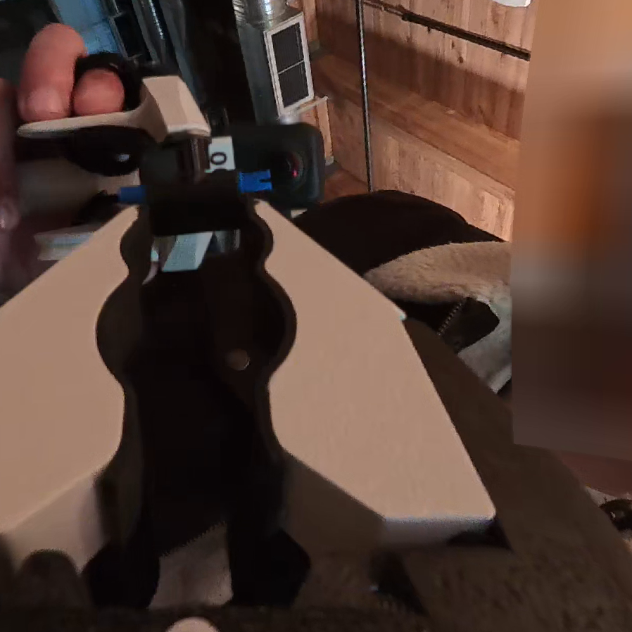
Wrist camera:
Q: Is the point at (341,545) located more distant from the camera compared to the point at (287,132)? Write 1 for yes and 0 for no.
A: 0
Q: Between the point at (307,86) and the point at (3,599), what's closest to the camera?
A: the point at (3,599)
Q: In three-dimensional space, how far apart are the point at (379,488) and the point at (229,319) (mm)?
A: approx. 288 millimetres
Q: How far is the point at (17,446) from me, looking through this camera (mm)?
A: approx. 68 millimetres
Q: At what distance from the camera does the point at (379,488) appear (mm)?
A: approx. 73 millimetres
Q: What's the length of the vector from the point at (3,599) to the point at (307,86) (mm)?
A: approx. 4606 millimetres
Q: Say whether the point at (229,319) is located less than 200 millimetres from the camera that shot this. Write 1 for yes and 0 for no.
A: 0
